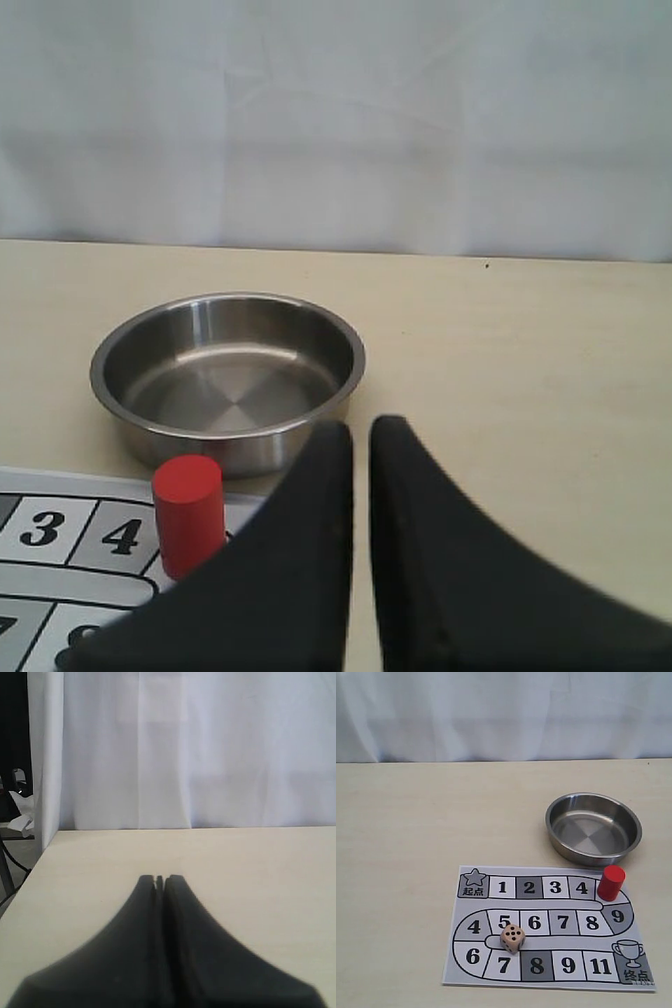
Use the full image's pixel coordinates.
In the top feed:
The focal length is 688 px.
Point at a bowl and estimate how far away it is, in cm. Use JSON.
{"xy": [228, 375], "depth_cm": 51.2}
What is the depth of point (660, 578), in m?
0.36
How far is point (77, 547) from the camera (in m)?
0.37
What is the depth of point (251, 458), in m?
0.40
